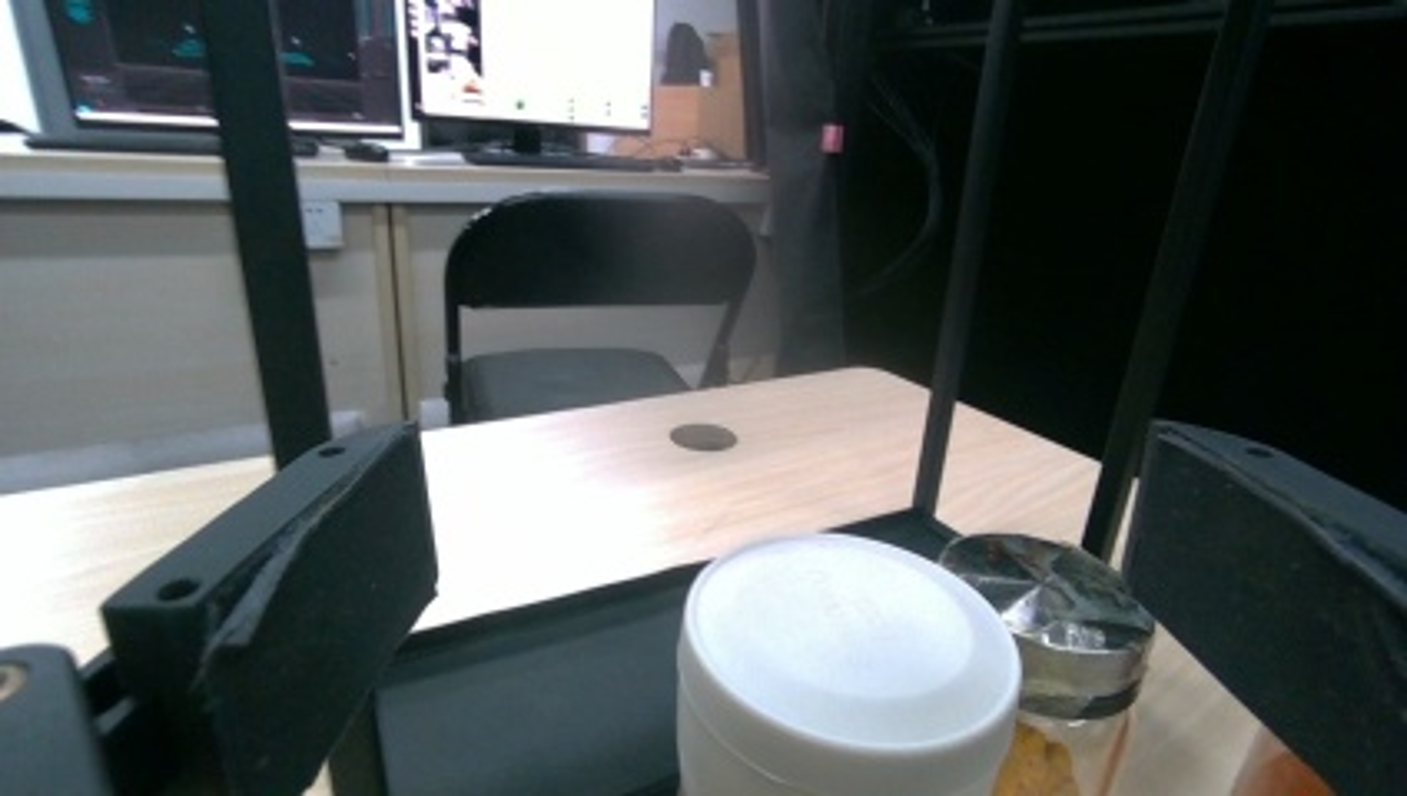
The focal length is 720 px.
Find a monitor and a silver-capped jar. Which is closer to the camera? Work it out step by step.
Monitor: pixel (535, 67), depth ≈ 175.6 cm
Silver-capped jar: pixel (1076, 621), depth ≈ 19.4 cm
Depths: 19.4 < 175.6
Answer: silver-capped jar
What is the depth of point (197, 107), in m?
1.502
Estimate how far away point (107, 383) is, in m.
1.299
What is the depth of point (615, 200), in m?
0.988
